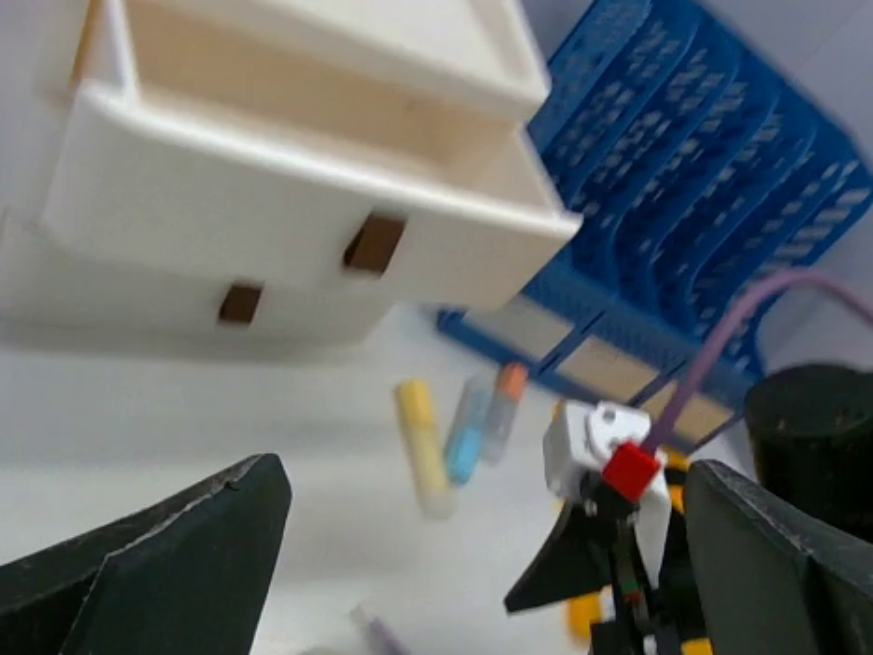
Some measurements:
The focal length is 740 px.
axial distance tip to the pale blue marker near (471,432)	259 millimetres
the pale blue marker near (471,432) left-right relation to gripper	left
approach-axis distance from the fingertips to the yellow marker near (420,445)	236 millimetres
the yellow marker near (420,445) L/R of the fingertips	left
